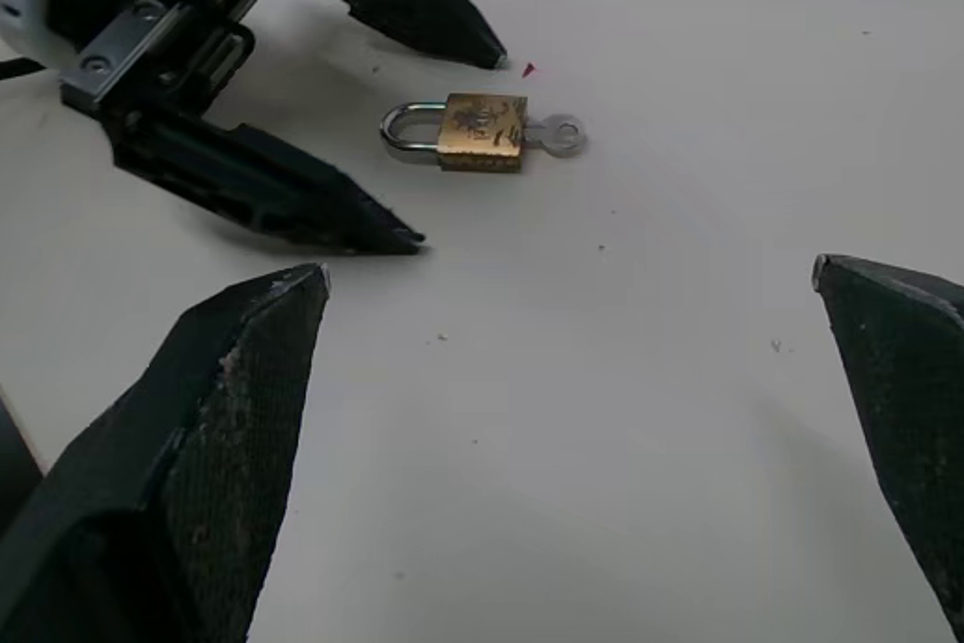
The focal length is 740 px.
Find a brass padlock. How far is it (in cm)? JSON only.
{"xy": [483, 135], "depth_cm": 20.0}
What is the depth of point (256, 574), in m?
0.076
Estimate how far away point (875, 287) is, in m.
0.087
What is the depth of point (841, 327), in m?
0.096
